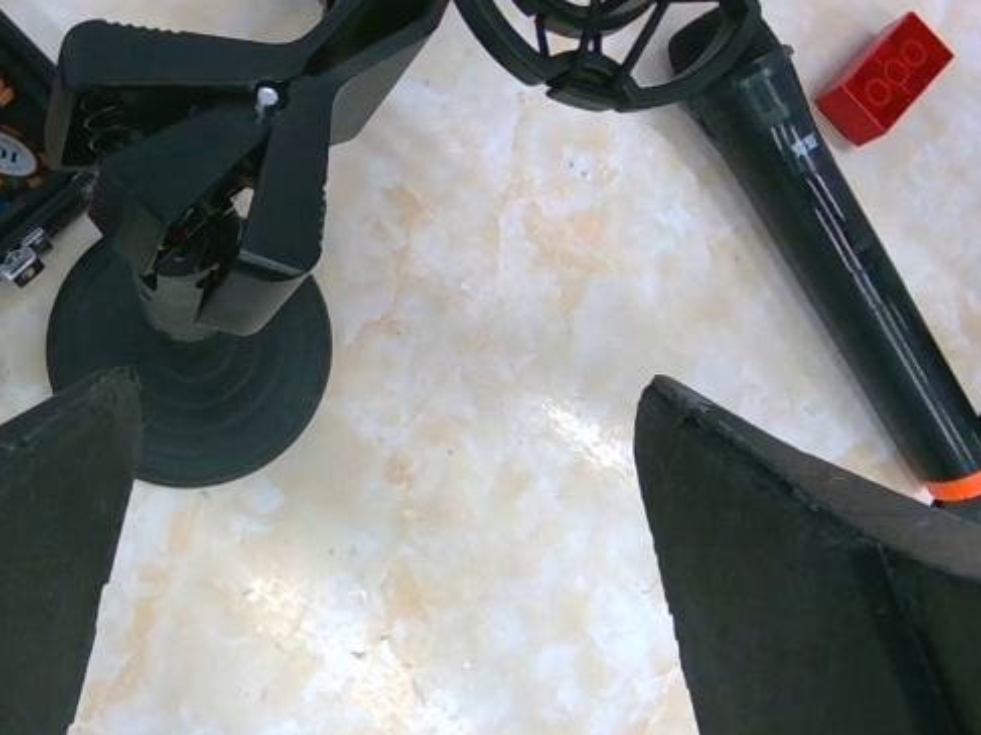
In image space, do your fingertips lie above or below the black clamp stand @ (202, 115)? In the 2D image, the fingertips are below the black clamp stand @ (202, 115).
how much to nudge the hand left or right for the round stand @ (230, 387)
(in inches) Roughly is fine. Probably 2 inches to the left.
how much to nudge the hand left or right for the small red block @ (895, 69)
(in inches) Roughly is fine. Probably 10 inches to the right.
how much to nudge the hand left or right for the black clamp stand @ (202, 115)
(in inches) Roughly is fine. Probably 1 inch to the left.
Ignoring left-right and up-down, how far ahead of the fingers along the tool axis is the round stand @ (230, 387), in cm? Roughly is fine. About 10 centimeters, forward only.
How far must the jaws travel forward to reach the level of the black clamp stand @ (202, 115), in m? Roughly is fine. 0.03 meters from the fingertips.
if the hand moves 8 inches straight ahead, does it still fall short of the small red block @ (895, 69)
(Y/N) Y
